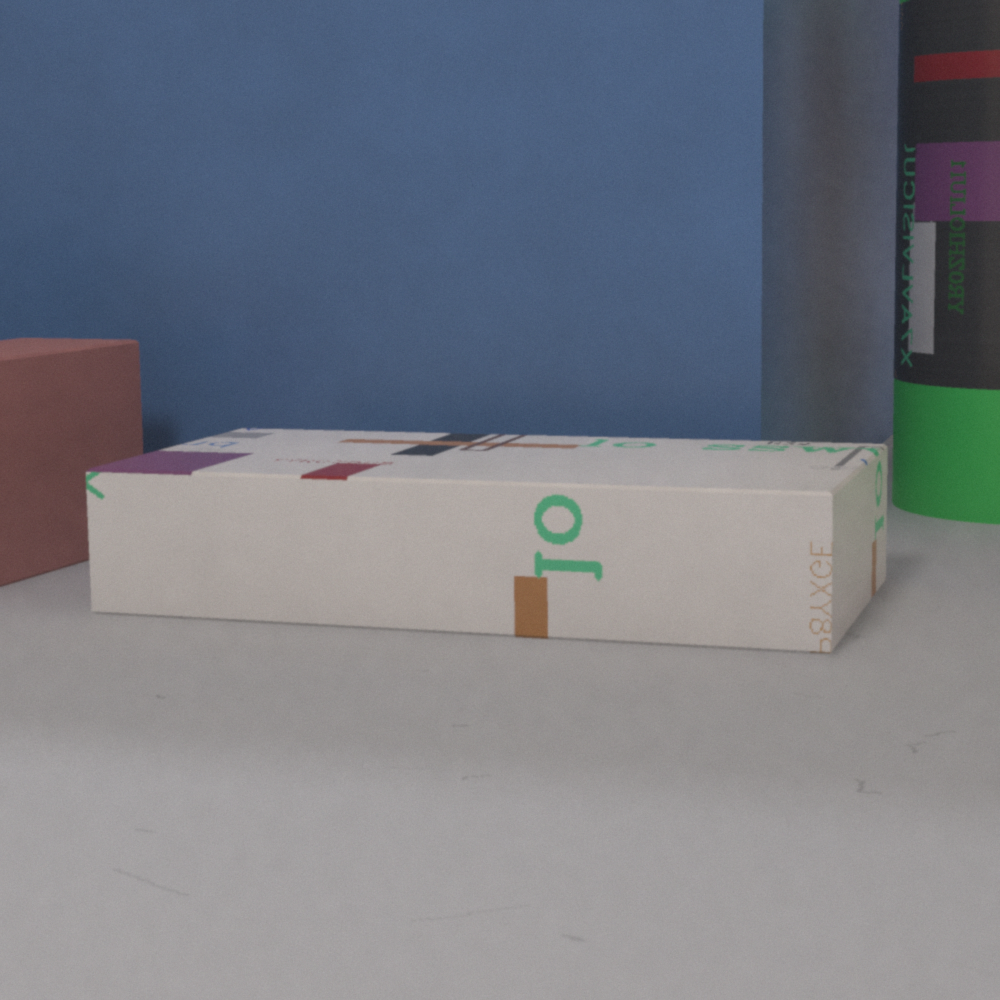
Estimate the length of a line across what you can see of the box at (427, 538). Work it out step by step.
Real span ≈ 19.6 cm
Endpoints: (88, 530), (885, 550)
Apparent span = √((885 − 88)² + (550 − 530)²) = 797 px
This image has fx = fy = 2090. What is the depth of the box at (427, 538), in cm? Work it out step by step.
Distance = focal length × real span ÷ apparent span = 2090 × 19.6 ÷ 797 = 51.4 cm
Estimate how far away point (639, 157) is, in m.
0.577
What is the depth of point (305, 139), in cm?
60.6
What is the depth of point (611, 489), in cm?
45.9
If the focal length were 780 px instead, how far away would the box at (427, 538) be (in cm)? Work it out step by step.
Distance = focal length × real span ÷ apparent span = 780 × 19.6 ÷ 797 = 19.2 cm
